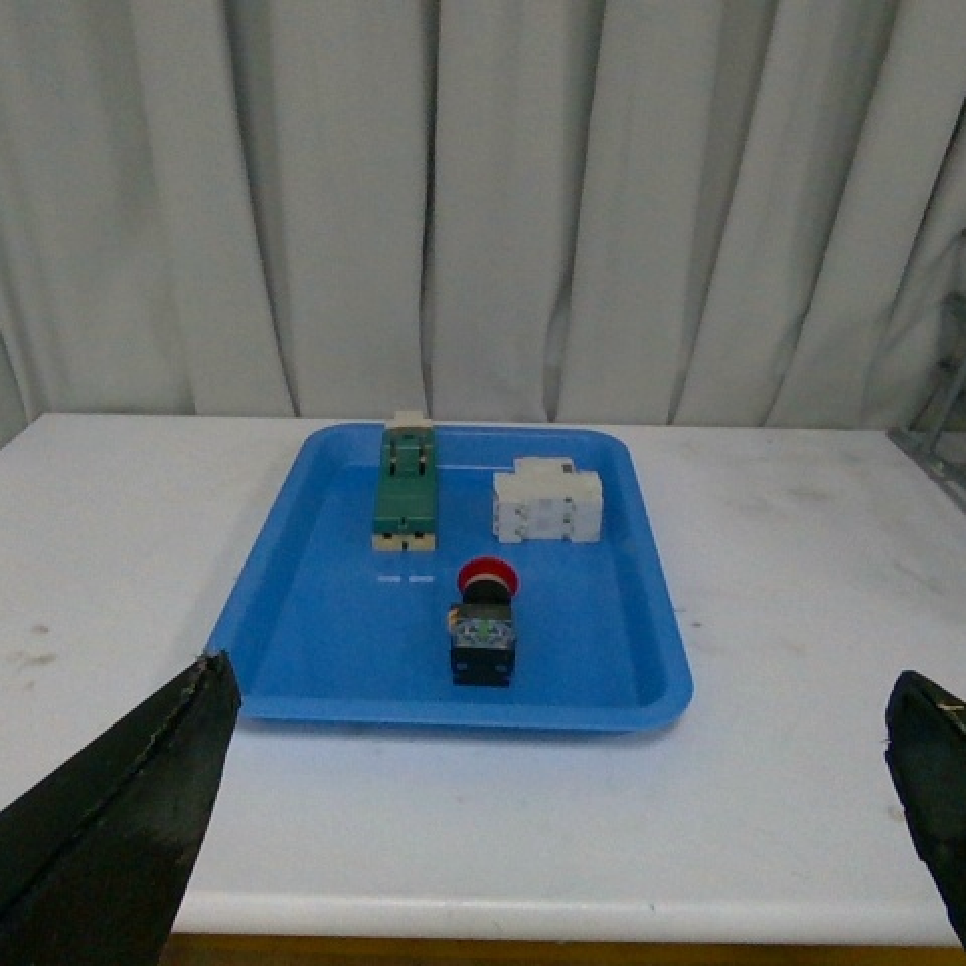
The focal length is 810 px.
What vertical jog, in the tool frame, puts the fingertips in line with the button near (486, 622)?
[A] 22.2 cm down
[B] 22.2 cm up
A
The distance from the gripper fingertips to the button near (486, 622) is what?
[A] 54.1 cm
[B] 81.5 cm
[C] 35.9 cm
C
